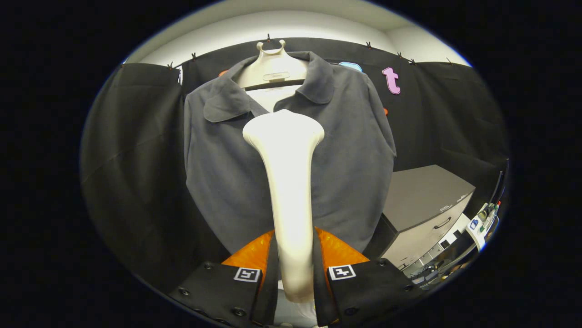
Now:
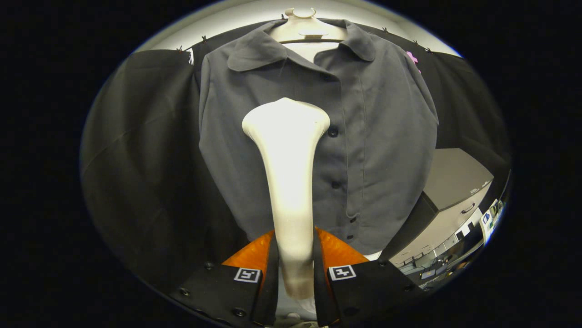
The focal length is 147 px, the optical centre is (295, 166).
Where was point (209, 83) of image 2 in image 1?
[191, 128]
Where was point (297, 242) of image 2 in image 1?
moved
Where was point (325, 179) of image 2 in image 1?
hidden
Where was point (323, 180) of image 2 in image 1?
hidden
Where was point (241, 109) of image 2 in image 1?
[217, 156]
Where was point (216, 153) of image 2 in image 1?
[200, 189]
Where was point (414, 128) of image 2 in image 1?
[369, 163]
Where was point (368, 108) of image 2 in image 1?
[320, 152]
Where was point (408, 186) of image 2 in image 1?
[366, 212]
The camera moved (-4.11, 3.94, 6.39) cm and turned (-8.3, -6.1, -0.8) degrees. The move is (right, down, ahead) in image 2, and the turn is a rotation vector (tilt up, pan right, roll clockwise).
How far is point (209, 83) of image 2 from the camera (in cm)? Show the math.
Match in image 1: (191, 128)
Lens distortion: too large to triangulate
Depth ≈ 18.9 cm
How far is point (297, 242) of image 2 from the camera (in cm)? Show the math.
Match in image 1: it moved, so can't triangulate
Depth ≈ 10.6 cm
